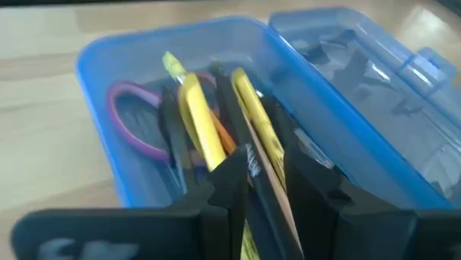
Range to the wood-tone pencil @ (278, 190)? Answer: ~13.0 centimeters.
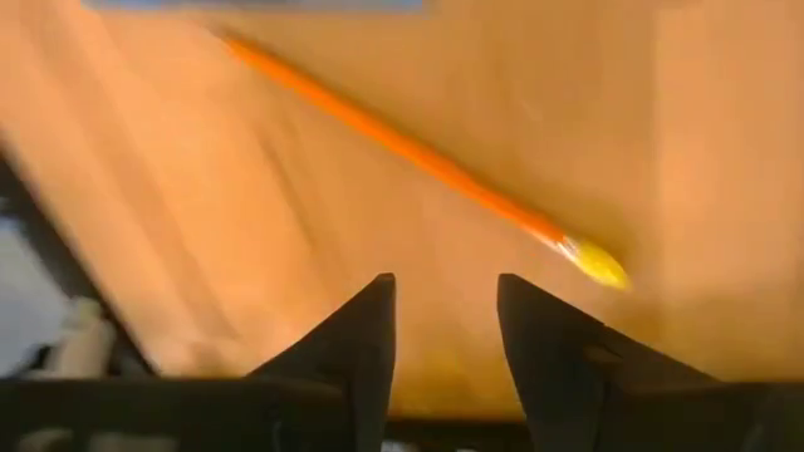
Range to the orange pencil @ (416, 157)? Answer: ~15.8 centimeters.
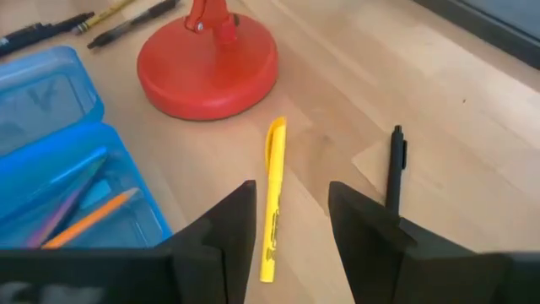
Range to the yellow highlighter @ (272, 198)? Answer: ~21.0 centimeters.
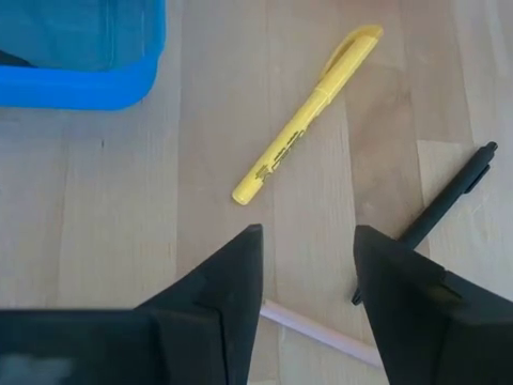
Range to the yellow highlighter @ (307, 112)? Answer: ~18.3 centimeters.
